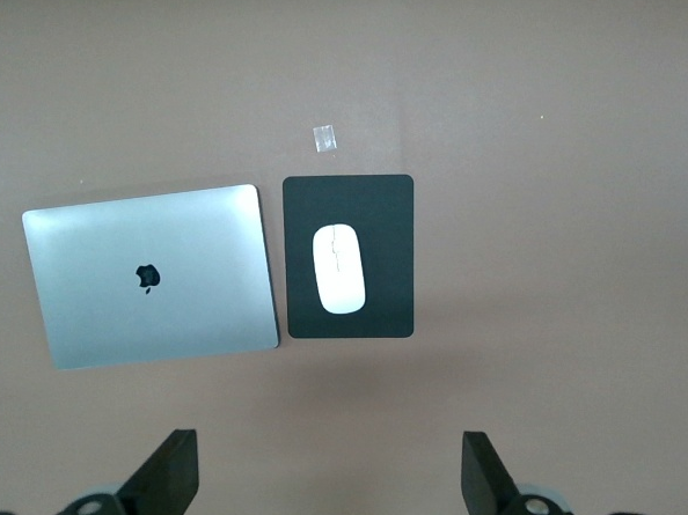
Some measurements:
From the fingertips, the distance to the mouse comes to 39.8 cm.
